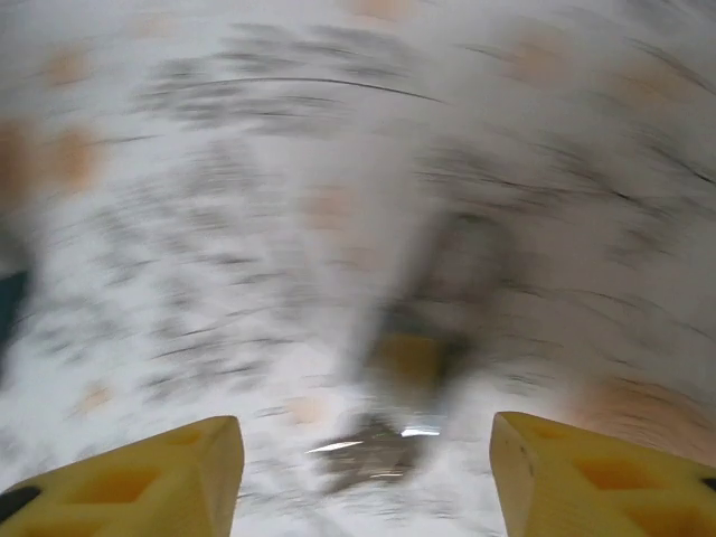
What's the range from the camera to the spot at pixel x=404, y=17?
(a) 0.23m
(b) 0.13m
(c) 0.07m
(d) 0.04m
(b) 0.13m
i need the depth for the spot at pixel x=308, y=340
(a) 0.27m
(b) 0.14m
(b) 0.14m
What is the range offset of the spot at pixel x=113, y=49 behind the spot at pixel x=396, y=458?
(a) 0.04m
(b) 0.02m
(a) 0.04m
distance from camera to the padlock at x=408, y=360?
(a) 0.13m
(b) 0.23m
(a) 0.13m
